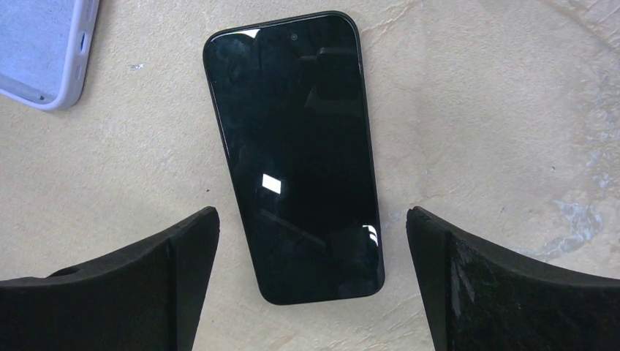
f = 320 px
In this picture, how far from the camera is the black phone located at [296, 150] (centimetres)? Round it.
16 cm
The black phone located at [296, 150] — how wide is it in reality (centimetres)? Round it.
7 cm
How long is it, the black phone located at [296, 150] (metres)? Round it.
0.15 m
